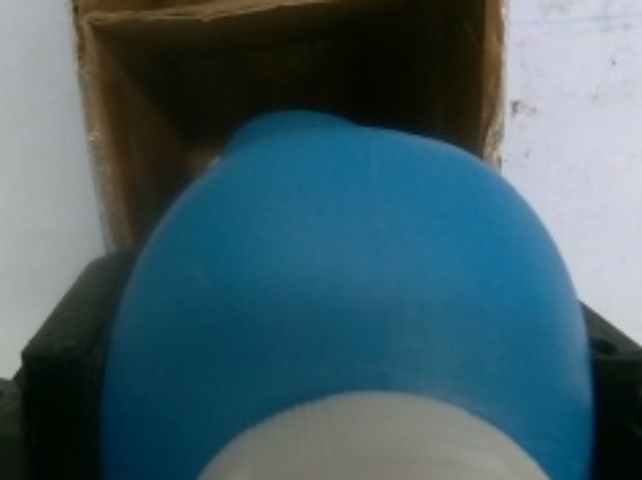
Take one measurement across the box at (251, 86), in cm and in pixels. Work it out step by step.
Real span ≈ 10.1 cm
Endpoints: (82, 86), (500, 86)
Span in pixels = 500 − 82 = 418 px
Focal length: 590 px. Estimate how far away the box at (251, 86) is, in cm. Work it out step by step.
Depth = focal length × real span ÷ span in pixels = 590 × 10.1 ÷ 418 = 14.3 cm
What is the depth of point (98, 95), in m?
0.144
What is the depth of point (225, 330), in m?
0.069
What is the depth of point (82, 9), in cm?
14.0
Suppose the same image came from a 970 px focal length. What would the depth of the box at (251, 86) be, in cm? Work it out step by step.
Depth = focal length × real span ÷ span in pixels = 970 × 10.1 ÷ 418 = 23.4 cm
